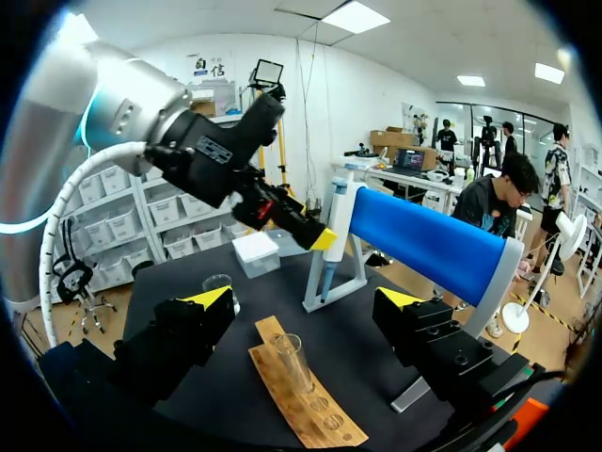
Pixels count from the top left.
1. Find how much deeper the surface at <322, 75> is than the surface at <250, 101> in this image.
0.74 m
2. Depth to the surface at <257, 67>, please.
1.22 m
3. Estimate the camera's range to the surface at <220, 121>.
1.46 m
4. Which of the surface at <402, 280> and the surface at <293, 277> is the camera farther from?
The surface at <402, 280>
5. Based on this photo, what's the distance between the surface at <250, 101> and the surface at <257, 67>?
0.38 m
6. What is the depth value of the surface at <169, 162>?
0.12 m
